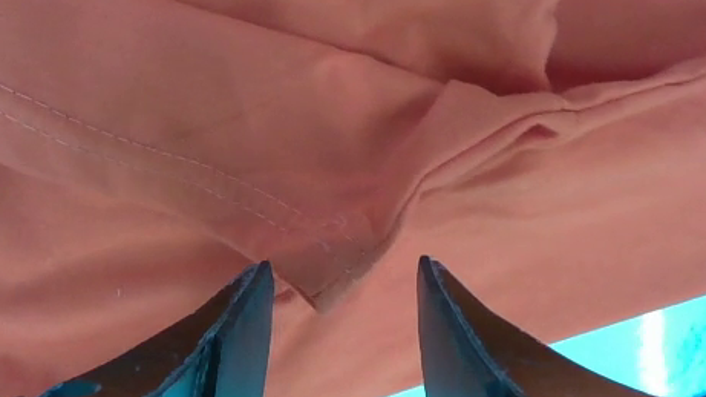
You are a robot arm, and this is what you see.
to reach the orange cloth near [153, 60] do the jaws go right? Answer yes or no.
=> No.
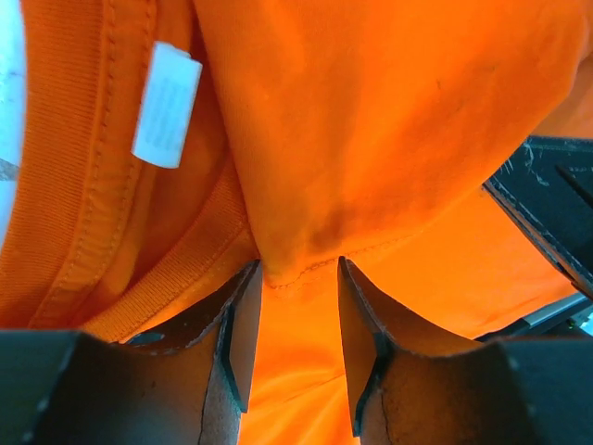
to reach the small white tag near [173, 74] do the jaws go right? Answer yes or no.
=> No.
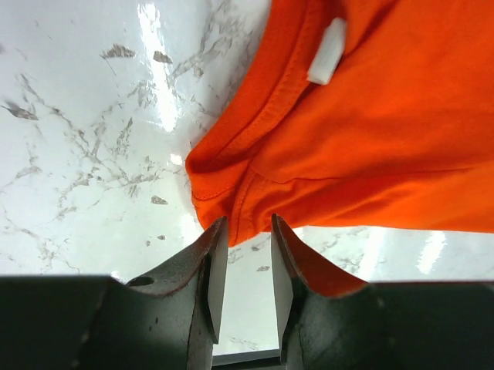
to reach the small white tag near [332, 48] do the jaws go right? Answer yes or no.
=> Yes.
